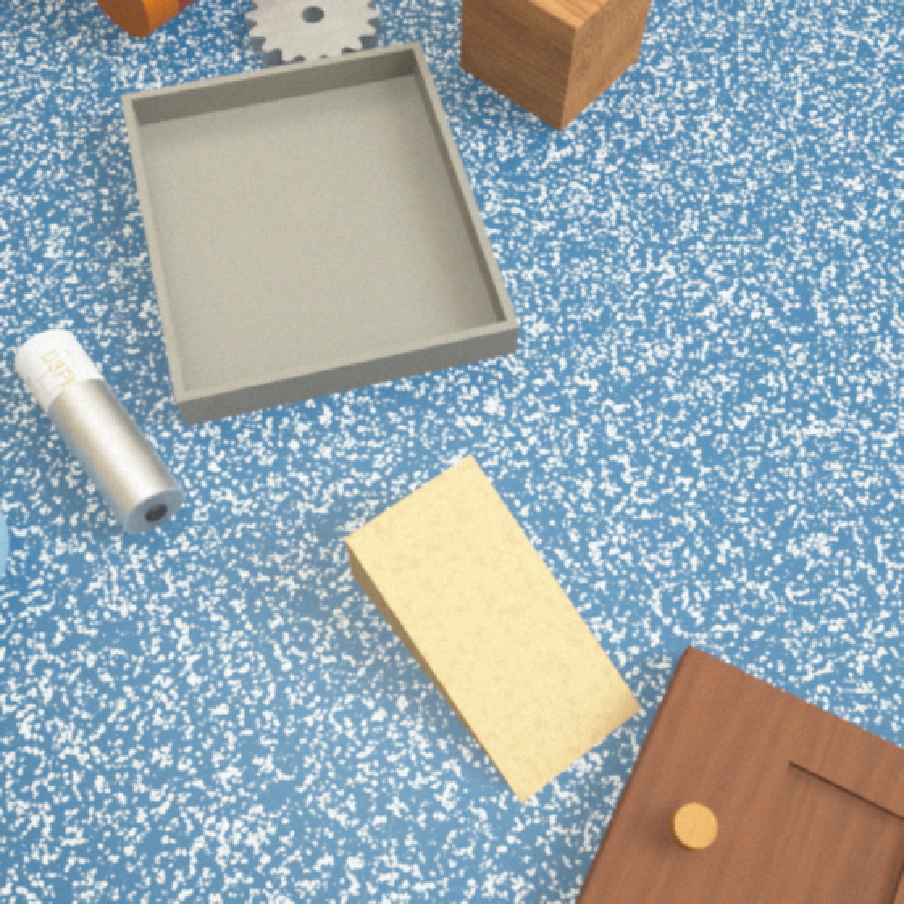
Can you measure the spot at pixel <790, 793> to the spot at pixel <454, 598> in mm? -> 106mm
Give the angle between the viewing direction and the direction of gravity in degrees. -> 26°
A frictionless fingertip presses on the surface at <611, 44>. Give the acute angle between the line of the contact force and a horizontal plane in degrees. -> 0°
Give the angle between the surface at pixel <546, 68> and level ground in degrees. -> 90°
